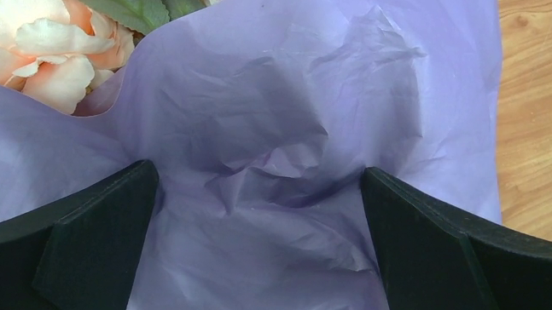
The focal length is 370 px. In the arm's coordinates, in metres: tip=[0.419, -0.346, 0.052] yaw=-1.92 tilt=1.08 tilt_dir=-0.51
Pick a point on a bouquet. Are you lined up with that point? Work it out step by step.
Bouquet: at (241, 50)
Spot straight below the gripper: (254, 172)
Gap right in the image: about -0.017 m
Gap up in the image: about 0.034 m
Image right, in the arm's axes = (cos(yaw), sin(yaw)) = (cos(-1.92), sin(-1.92)) = (-0.342, -0.940)
Image up, in the arm's axes = (-sin(yaw), cos(yaw)) = (0.940, -0.342)
Move = gap right * image right + gap up * image up = -0.017 * (-0.342, -0.940) + 0.034 * (0.940, -0.342) = (0.038, 0.004) m
Goal = tip + move = (0.419, -0.346) + (0.038, 0.004) = (0.457, -0.342) m
Distance to move = sqrt(0.038^2 + 0.004^2) = 0.038 m
Lined up (within 0.02 m)? 0.038 >= 0.02, so no
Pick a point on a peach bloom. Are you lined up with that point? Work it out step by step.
Peach bloom: at (17, 37)
Spot straight below the gripper: (254, 172)
Gap right in the image: about -0.082 m
Gap up in the image: about 0.036 m
Image right, in the arm's axes = (cos(yaw), sin(yaw)) = (cos(-1.92), sin(-1.92)) = (-0.342, -0.940)
Image up, in the arm's axes = (-sin(yaw), cos(yaw)) = (0.940, -0.342)
Move = gap right * image right + gap up * image up = -0.082 * (-0.342, -0.940) + 0.036 * (0.940, -0.342) = (0.062, 0.065) m
Goal = tip + move = (0.419, -0.346) + (0.062, 0.065) = (0.481, -0.281) m
Distance to move = sqrt(0.062^2 + 0.065^2) = 0.090 m
Lined up (within 0.02 m)? 0.090 >= 0.02, so no
